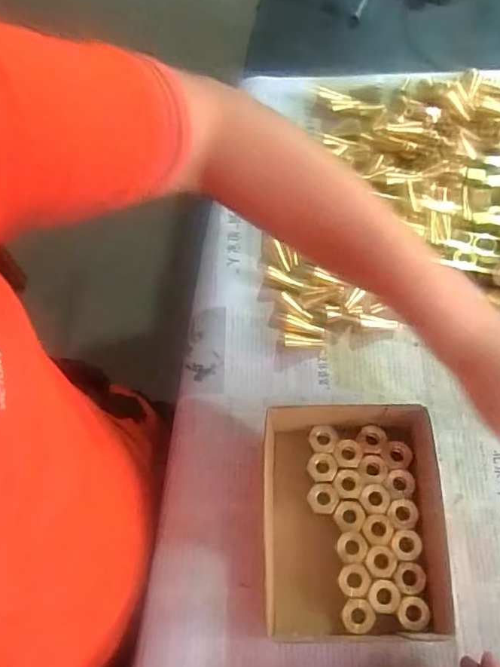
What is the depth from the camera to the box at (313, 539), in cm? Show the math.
Opposite edges: (340, 406), (340, 638)
Actual size across the view ~ 16.6 cm
Apparent size = 638 - 406 = 232 px
Focal length ~ 520 px
Depth = focal length * actual size / apparent size = 520 * 16.6 / 232 = 37.2 cm
